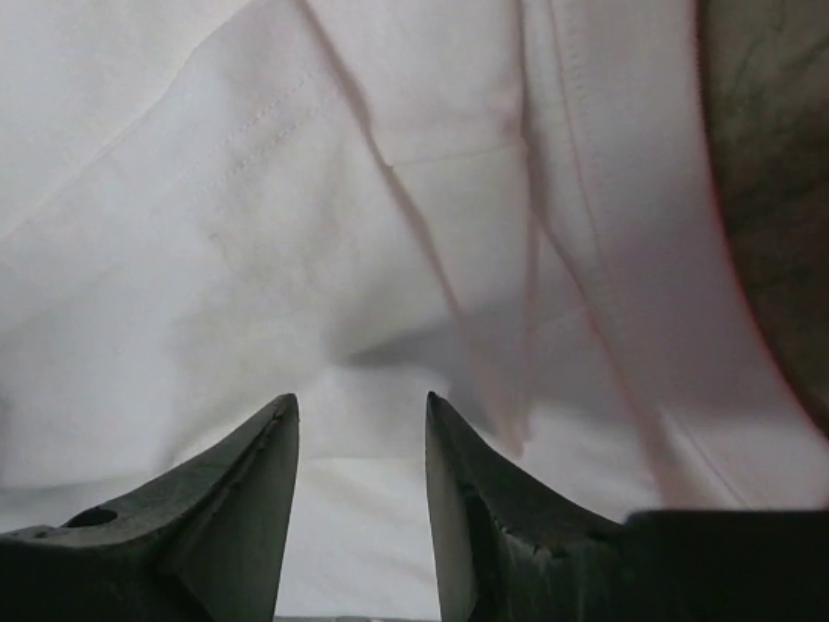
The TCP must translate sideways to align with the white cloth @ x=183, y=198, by 0.048 metres to the left.
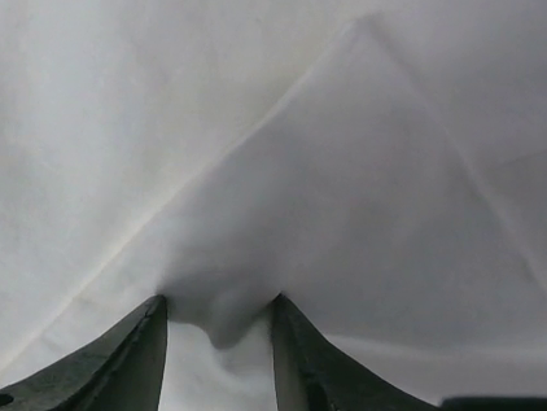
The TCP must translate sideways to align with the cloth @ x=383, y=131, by 0.040 metres to the right.
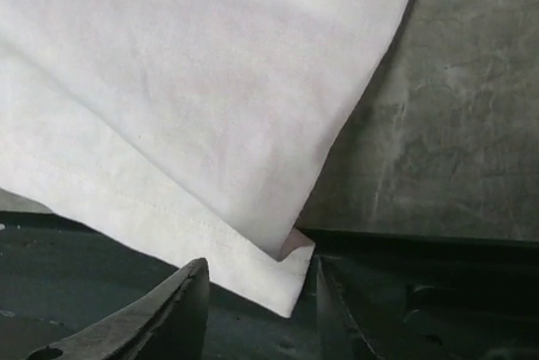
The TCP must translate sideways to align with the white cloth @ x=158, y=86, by 0.031 metres to the left.
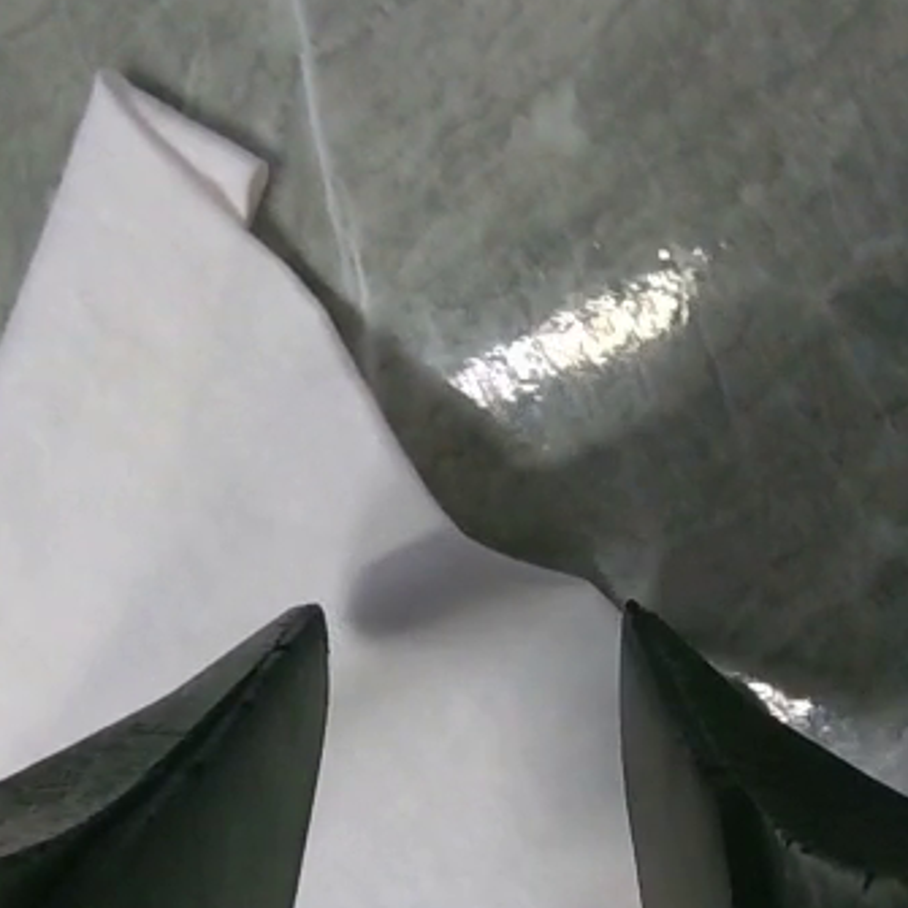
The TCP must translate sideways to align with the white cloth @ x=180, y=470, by 0.051 metres to the left.
